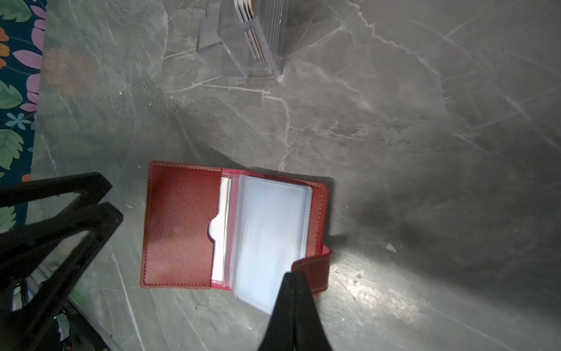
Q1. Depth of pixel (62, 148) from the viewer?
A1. About 34.2 cm

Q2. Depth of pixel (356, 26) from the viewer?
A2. About 14.1 cm

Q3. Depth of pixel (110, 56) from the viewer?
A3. About 28.1 cm

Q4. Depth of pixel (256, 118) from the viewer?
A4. About 17.5 cm

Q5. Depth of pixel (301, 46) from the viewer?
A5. About 15.8 cm

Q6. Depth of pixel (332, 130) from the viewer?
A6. About 14.7 cm

